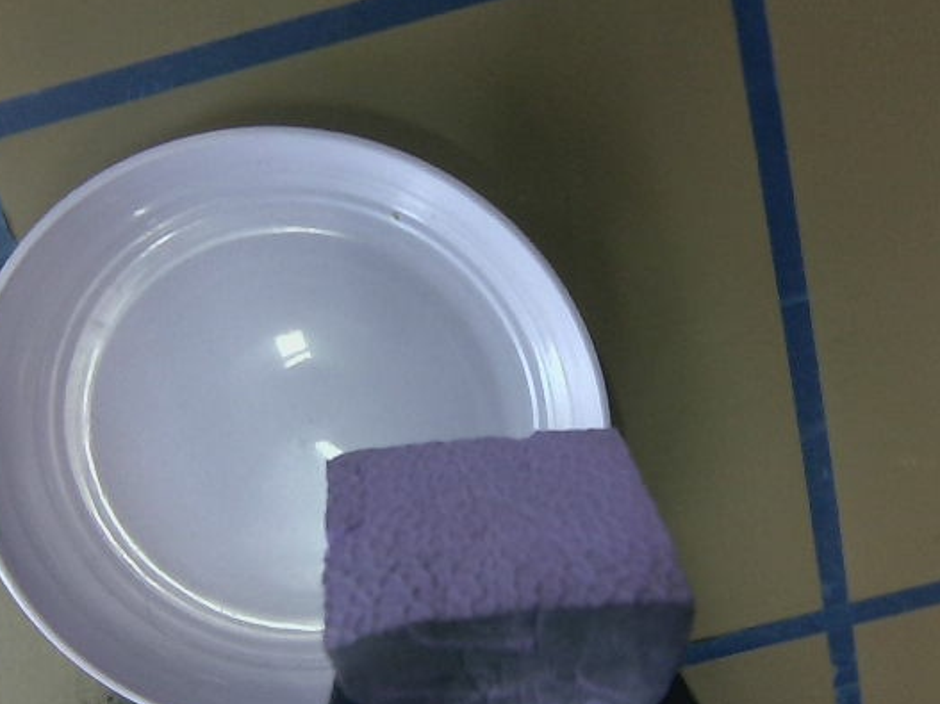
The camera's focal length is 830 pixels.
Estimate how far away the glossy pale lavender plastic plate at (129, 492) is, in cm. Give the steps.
Actual span ~ 19.2 cm
Opposite edges: (30, 622), (458, 184)
Span in the image = sqrt((458 - 30)**2 + (622 - 184)**2) = 612 px
Distance = focal length * actual span / span in the image = 830 * 19.2 / 612 = 26.0 cm
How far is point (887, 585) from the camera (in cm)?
30.1
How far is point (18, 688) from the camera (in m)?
0.300
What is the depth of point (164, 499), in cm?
27.8
